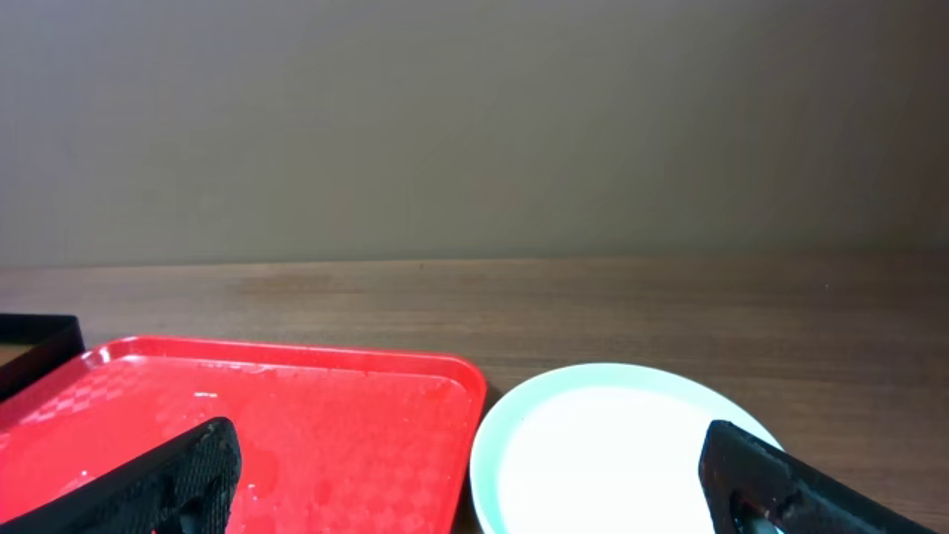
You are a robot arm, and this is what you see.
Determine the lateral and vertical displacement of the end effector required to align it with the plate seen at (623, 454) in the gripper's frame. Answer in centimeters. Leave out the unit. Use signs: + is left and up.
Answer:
-10.1, -17.6
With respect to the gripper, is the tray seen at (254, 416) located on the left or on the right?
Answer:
left
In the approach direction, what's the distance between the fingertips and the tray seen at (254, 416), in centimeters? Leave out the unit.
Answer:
22.7
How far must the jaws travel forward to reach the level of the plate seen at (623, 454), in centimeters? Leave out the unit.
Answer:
16.7
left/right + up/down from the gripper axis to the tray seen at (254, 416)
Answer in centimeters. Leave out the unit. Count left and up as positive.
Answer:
17.5, -19.9
